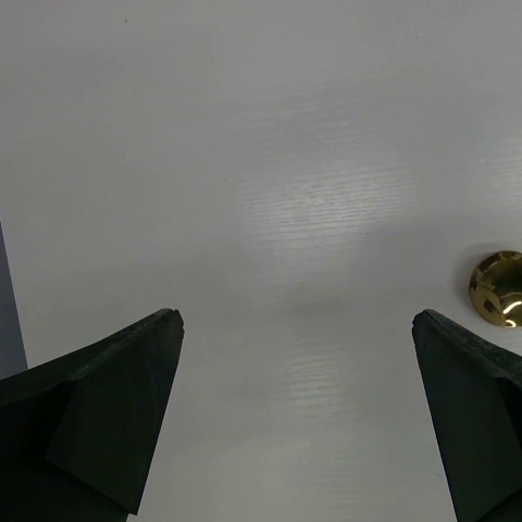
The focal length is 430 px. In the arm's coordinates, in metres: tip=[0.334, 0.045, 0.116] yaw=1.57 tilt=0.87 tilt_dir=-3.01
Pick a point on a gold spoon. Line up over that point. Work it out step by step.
Gold spoon: pixel (507, 283)
Spot straight below the gripper: (330, 288)
Error right in the image ≈ 0.093 m
Error up in the image ≈ 0.005 m
Image right, in the arm's axes = (cos(yaw), sin(yaw)) = (cos(1.57), sin(1.57)) = (0.001, 1.000)
Image up, in the arm's axes = (-sin(yaw), cos(yaw)) = (-1.000, 0.001)
Move = error right × image right + error up × image up = 0.093 × (0.001, 1.000) + 0.005 × (-1.000, 0.001) = (-0.005, 0.093) m
Goal = tip + move = (0.334, 0.045) + (-0.005, 0.093) = (0.329, 0.138) m
Length of the move = √((-0.005)² + 0.093²) = 0.093 m
Lined up before moving (within 0.02 m)? 0.093 ≥ 0.02, so no
